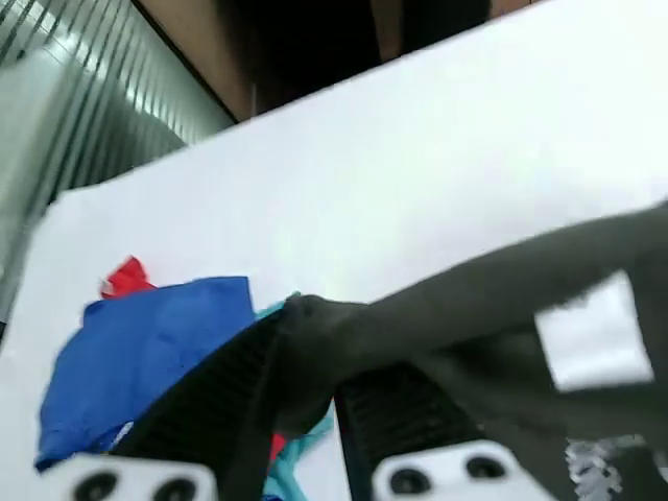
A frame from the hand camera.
Prompt: Which one's nearer, the point at x=527, y=185 or the point at x=40, y=259?
Response: the point at x=527, y=185

